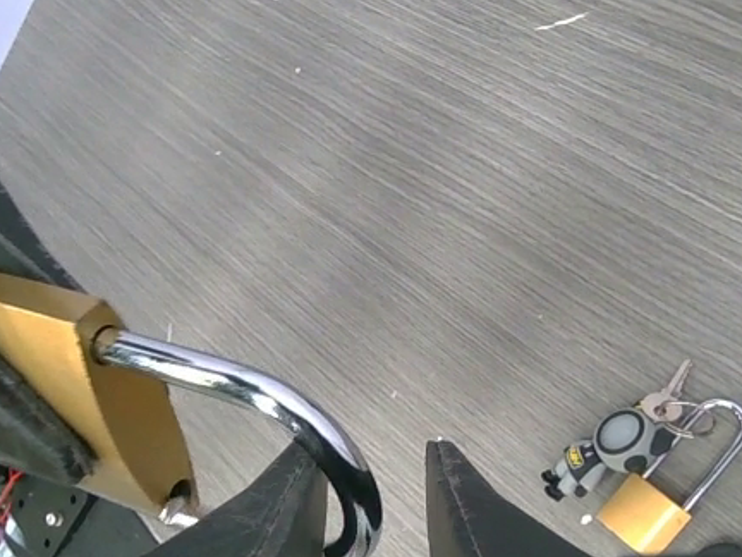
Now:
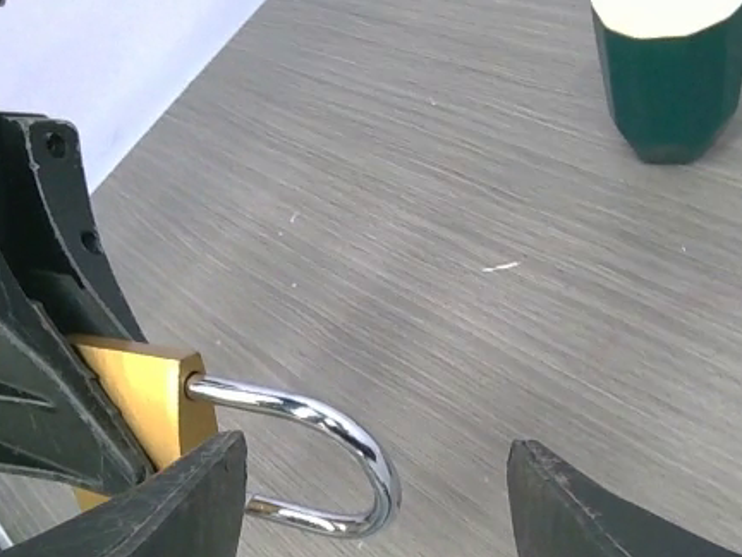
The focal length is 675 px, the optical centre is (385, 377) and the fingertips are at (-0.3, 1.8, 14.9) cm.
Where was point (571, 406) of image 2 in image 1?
[650, 218]
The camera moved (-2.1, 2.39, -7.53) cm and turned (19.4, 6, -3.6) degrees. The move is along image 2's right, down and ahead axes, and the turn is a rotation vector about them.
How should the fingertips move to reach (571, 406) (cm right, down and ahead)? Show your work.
Match in image 1: (650, 218)
Lens distortion: small
Corrected for the turn = (650, 218) rotated by (-19.4, -6, 3.6) degrees = (569, 465)
Parallax in y = 465 - 406 = 59 px
Pixels from centre = 465 - 377 = 88 px
Depth = (focal length · move down - pixels from centre · move ahead) / parallax = (675 · 2.39 - 88 · (-7.53)) / 59 = (1613.25 - (-662.64)) / 59 = 2275.89 / 59 = 38.6 cm
Right of the camera = (x - centre x) · depth / focal length = (571 - 385) · 38.6 / 675 = 10.6 cm
Down from the camera = (y - centre y) · depth / focal length = (406 - 377) · 38.6 / 675 = 1.7 cm
Offset = (right, down, depth) - fingertips = (10.6, 1.7, 38.6) - (-0.3, 1.8, 14.9) = (10.9, -0.1, 23.7) cm
Between the fingers? no
